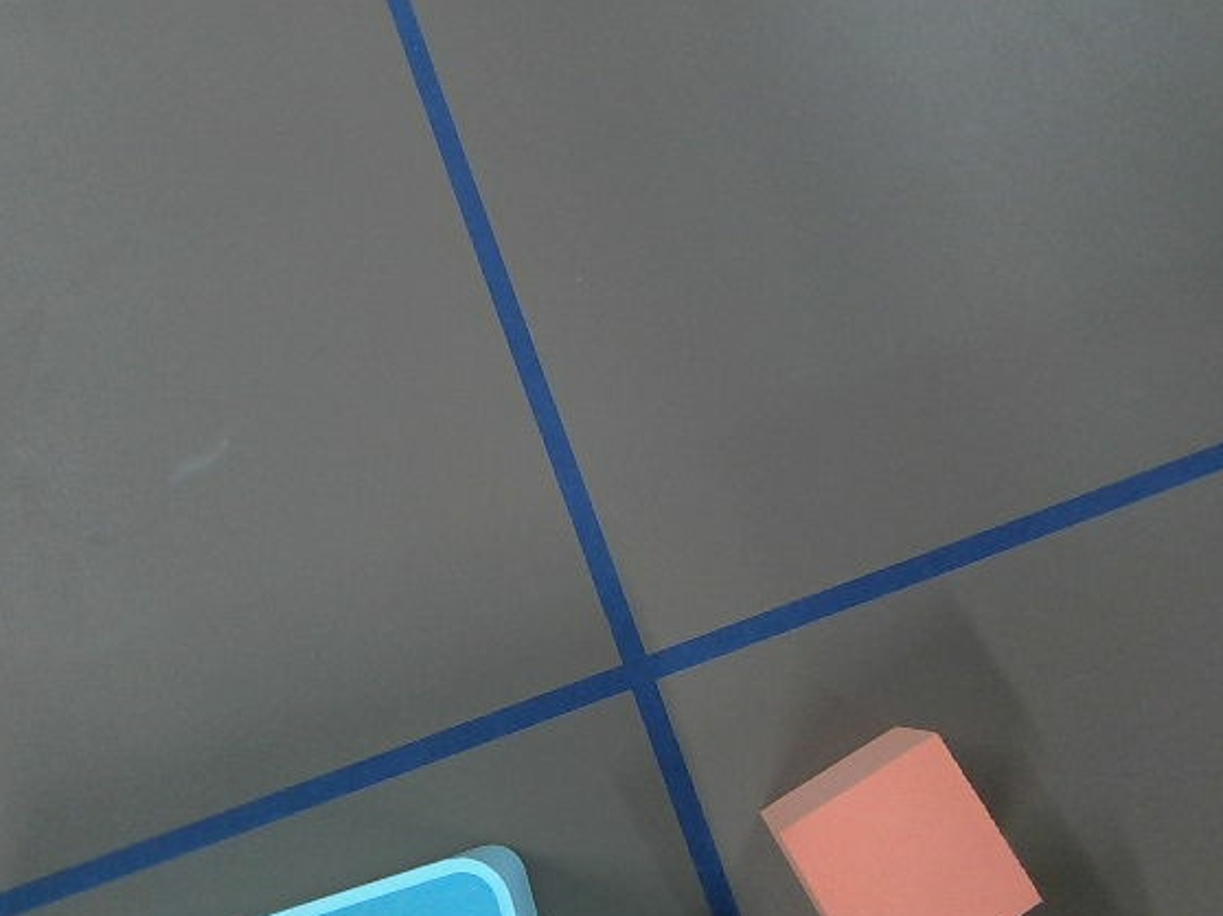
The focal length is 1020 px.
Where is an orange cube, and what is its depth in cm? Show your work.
Pixel: (888, 838)
Opposite edges: (819, 910), (982, 808)
Span in pixels = √((982 - 819)² + (910 - 808)²) = 192 px
Physical span ≈ 6.5 cm
Distance = focal length · physical span / span in pixels = 1020 · 6.5 / 192 = 34.5 cm
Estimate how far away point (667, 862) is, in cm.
39.5
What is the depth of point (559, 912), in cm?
39.2
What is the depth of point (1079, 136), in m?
0.454
